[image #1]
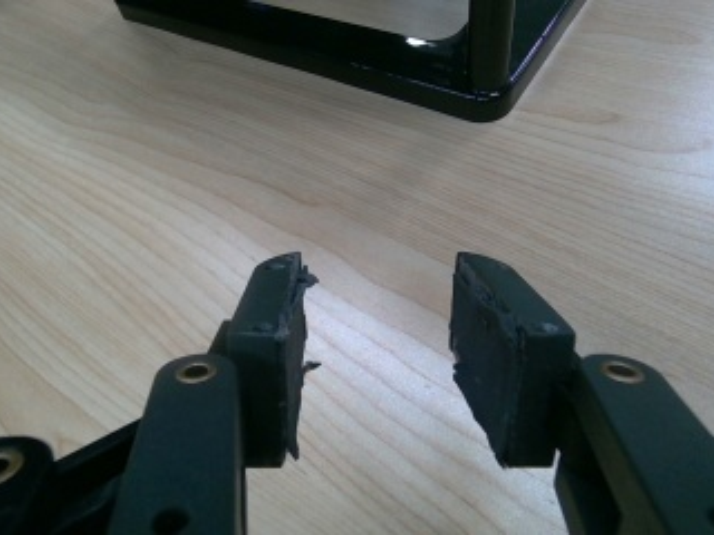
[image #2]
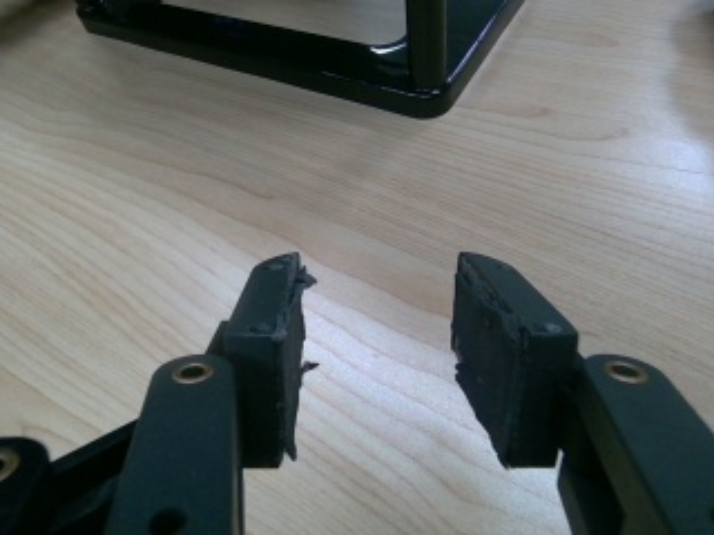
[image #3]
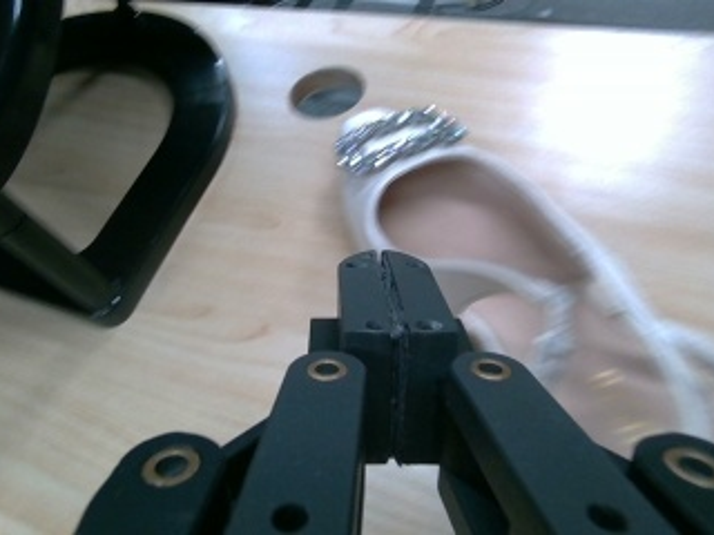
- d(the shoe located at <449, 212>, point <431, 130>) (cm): 4.7
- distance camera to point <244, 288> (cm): 24.5
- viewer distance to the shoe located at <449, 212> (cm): 24.7
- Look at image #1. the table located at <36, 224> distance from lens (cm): 22.8
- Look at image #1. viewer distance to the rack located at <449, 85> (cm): 21.0
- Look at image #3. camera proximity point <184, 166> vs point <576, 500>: point <576, 500>
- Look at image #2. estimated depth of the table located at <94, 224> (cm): 22.3
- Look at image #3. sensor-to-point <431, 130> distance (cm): 25.8
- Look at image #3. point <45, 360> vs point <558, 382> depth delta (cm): 4.1
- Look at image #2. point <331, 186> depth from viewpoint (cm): 21.3
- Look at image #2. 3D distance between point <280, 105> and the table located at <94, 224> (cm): 10.8
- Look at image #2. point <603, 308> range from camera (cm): 16.6
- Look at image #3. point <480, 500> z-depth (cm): 7.1
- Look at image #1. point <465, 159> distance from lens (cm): 20.3
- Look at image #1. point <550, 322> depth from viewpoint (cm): 7.4
